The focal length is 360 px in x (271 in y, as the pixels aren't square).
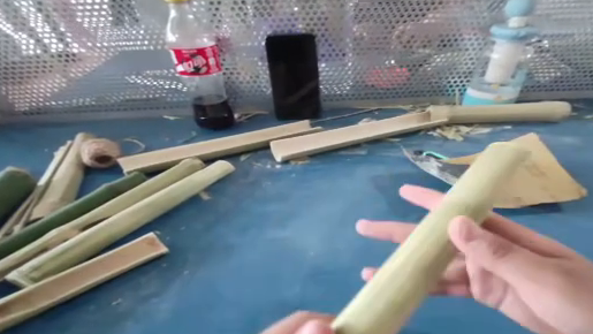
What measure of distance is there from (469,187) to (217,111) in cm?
45.8

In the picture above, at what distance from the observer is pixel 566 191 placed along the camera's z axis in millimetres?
356

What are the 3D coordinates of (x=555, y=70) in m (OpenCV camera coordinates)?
(0.524, -0.258, 0.729)

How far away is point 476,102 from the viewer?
58.5cm

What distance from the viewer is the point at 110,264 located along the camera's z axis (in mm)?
318

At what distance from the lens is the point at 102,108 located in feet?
2.238

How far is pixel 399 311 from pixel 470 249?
54mm

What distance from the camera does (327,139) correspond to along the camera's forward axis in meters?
0.513

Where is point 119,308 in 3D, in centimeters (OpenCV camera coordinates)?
(-14.0, 14.9, 28.8)

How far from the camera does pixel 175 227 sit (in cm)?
38.2

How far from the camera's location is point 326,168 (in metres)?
0.468

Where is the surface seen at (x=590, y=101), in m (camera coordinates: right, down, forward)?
(0.504, -0.148, 0.606)

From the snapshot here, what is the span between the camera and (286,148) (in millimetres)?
502

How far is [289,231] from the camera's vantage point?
362 mm
